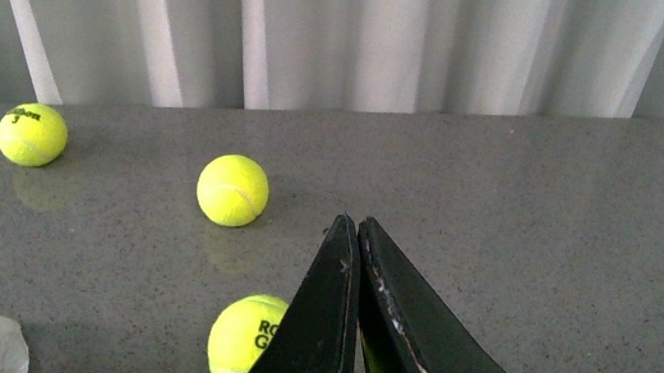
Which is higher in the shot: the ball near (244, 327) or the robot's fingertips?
The robot's fingertips
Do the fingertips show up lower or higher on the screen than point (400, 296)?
Higher
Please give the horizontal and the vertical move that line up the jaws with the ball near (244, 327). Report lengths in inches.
1.8 left; 8.1 down
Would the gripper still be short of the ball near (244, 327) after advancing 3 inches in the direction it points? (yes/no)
Yes
